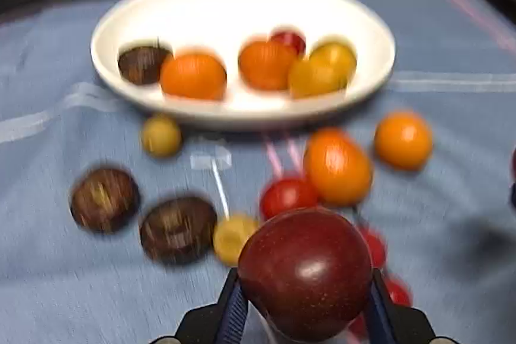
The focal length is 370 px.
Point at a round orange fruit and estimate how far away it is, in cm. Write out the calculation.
Pixel: (402, 137)
Endpoints: (377, 126), (431, 153)
Apparent size = sqrt((431 - 377)^2 + (153 - 126)^2) = 60 px
Real size ≈ 3.9 cm
Distance = focal length * real size / apparent size = 370 * 3.9 / 60 = 24.1 cm
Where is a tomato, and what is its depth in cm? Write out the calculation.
Pixel: (290, 193)
Endpoints: (259, 203), (313, 187)
Apparent size = sqrt((313 - 259)^2 + (203 - 187)^2) = 56 px
Real size ≈ 3.0 cm
Distance = focal length * real size / apparent size = 370 * 3.0 / 56 = 19.8 cm
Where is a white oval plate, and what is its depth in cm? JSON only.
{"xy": [214, 11], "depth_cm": 33.9}
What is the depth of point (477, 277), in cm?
19.3
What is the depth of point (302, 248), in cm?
9.9
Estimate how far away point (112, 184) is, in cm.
18.1
